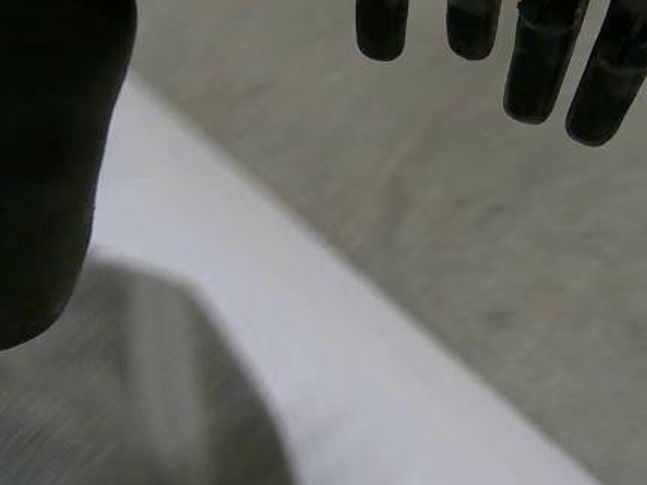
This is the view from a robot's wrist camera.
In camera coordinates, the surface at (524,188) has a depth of 628 millimeters.
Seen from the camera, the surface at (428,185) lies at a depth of 681 millimeters.
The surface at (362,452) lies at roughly 512 millimeters from the camera.
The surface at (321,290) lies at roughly 661 millimeters from the camera.
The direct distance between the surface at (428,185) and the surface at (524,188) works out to 109 millimeters.
